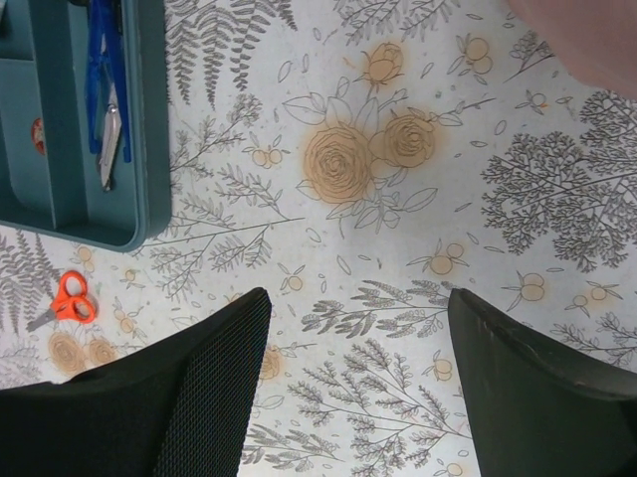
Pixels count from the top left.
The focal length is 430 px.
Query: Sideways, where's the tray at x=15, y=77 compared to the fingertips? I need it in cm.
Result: left: 23.6
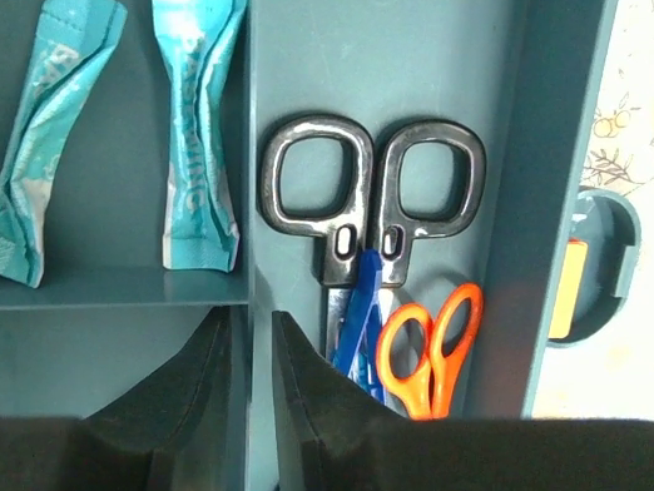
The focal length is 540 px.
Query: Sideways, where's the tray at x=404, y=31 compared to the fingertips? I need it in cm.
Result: right: 3.9
